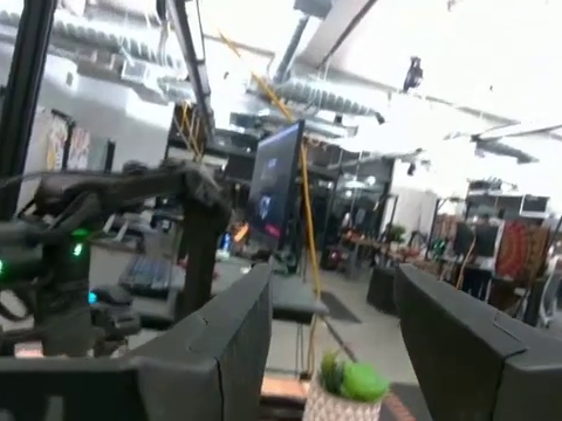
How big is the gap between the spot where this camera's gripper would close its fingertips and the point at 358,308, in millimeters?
5048

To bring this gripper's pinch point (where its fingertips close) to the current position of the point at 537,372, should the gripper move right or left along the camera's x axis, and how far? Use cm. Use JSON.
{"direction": "right", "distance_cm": 1.9}

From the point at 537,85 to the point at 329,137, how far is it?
2706 millimetres

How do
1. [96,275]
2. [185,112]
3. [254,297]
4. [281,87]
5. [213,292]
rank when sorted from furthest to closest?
[185,112] → [281,87] → [96,275] → [213,292] → [254,297]

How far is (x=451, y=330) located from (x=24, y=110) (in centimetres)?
75.7

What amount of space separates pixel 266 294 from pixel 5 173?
712 millimetres

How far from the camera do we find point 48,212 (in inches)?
18.28

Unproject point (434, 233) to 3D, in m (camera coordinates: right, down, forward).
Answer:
(2.207, 0.326, 5.296)

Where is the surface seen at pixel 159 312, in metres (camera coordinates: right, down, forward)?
(-0.321, 0.273, 1.026)

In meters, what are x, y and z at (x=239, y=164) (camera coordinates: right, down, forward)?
(-0.563, -0.636, 5.266)

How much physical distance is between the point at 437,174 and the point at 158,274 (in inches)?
198.49

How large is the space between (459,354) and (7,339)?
516mm

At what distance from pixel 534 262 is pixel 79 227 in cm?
502.0

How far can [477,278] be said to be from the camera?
429.9 centimetres

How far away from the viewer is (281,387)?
84.6 cm

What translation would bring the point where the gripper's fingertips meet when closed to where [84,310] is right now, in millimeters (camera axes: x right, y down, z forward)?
(-254, 102, 363)

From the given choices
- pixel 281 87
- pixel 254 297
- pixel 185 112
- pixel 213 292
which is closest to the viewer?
pixel 254 297

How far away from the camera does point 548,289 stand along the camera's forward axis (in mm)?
4011

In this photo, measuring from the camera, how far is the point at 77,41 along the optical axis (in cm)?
438.3

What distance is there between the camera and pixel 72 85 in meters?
5.095

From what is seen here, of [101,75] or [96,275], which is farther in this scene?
[101,75]

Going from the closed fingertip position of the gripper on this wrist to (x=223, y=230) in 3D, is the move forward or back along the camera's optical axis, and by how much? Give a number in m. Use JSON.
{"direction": "forward", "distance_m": 0.598}

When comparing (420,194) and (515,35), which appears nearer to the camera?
(515,35)

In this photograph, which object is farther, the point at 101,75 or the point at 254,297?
the point at 101,75

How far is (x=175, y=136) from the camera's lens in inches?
205.60

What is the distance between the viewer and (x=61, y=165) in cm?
490.3

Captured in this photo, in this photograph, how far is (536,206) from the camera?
4.735 metres
